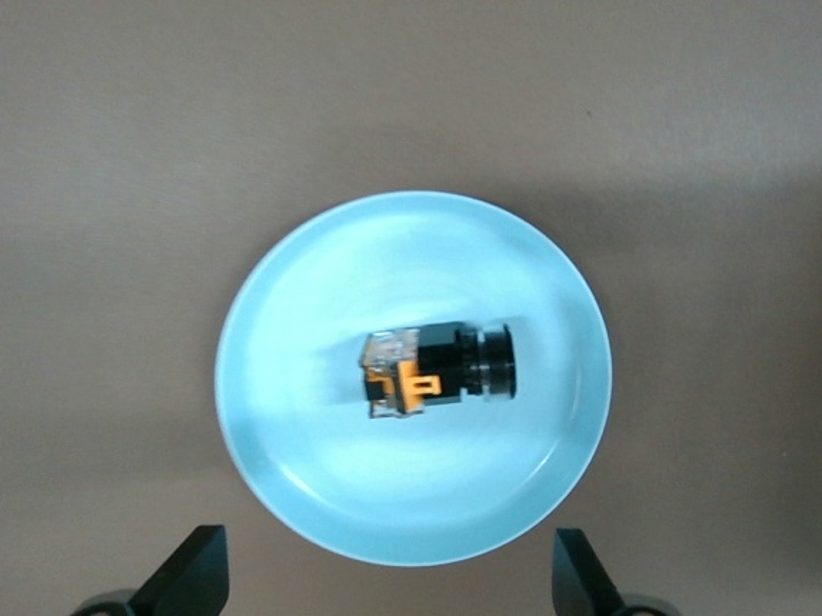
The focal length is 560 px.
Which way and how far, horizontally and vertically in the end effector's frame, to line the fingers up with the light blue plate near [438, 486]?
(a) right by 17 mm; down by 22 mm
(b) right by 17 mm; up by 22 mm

(a) right by 17 mm; down by 22 mm

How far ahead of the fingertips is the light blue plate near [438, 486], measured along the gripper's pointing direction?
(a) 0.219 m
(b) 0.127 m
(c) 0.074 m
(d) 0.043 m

(b) 0.127 m

